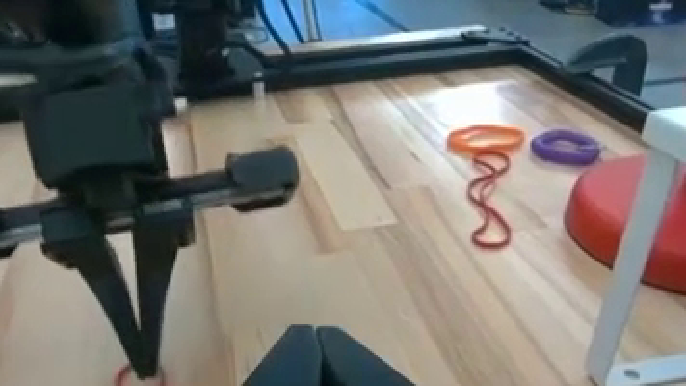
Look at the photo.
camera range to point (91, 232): 277 mm
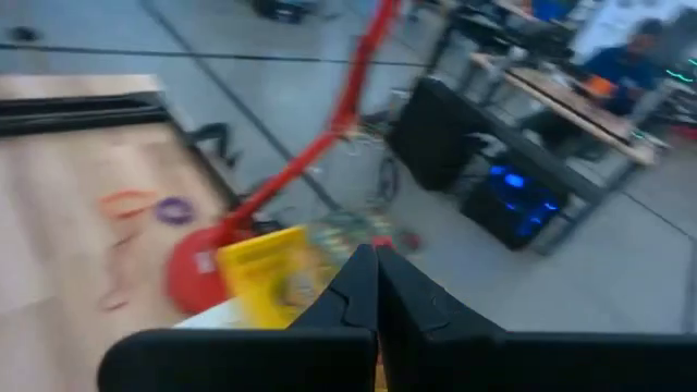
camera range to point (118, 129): 628 mm
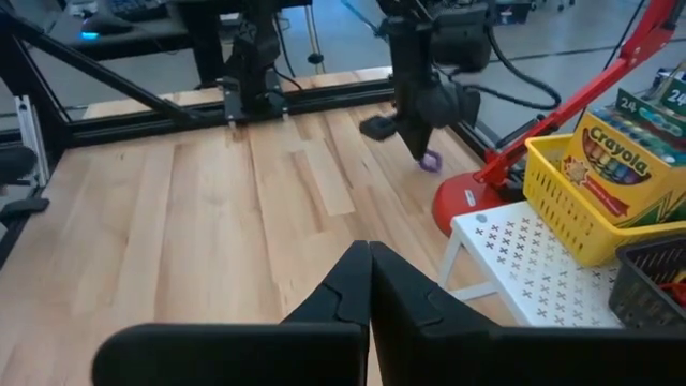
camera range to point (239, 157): 620 mm
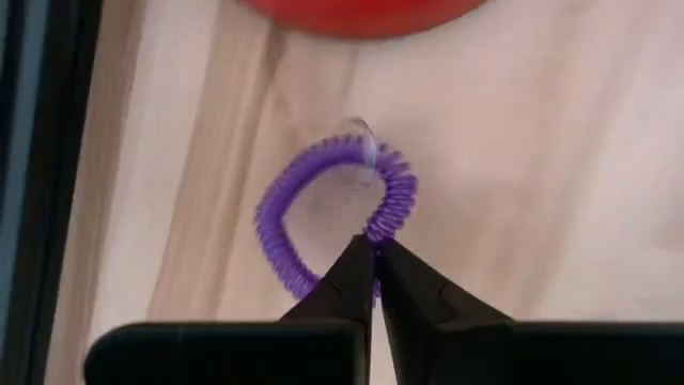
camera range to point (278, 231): 123 mm
